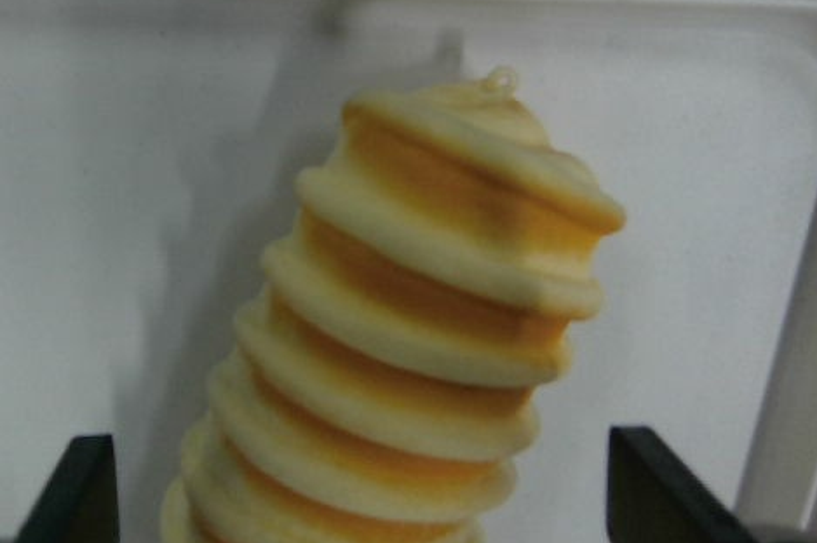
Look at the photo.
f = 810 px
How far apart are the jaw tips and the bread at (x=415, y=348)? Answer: The gap from the gripper tips to the bread at (x=415, y=348) is around 3.3 cm.
